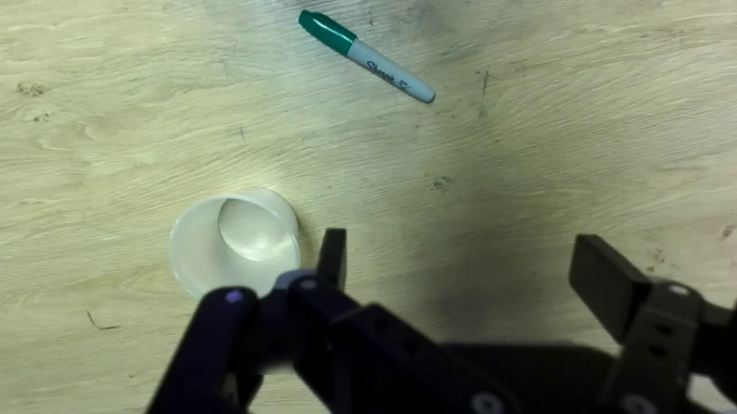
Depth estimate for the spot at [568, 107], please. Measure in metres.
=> Estimated at 0.404 metres.
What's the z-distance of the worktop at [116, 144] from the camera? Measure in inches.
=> Close to 16.6 inches.
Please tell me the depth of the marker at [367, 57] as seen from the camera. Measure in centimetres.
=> It's 38.0 centimetres away.
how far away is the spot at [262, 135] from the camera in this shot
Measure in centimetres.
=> It's roughly 41.7 centimetres from the lens.
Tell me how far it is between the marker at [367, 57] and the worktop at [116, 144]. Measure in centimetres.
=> It comes to 26.4 centimetres.
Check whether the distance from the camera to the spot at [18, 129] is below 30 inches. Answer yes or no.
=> yes
